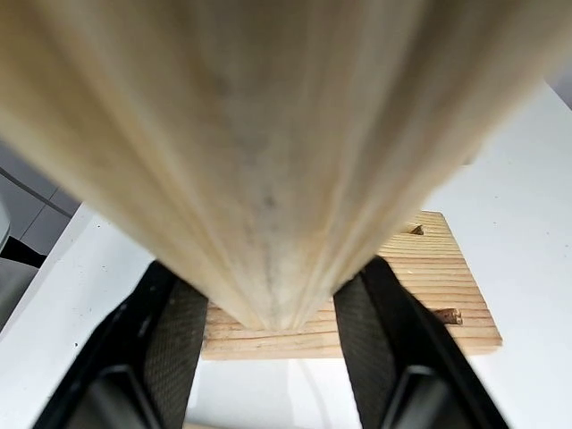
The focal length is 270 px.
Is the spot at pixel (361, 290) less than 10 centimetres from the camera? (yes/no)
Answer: Yes.
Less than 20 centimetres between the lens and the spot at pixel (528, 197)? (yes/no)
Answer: No.
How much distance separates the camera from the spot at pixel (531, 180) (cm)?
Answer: Roughly 33.6 centimetres.
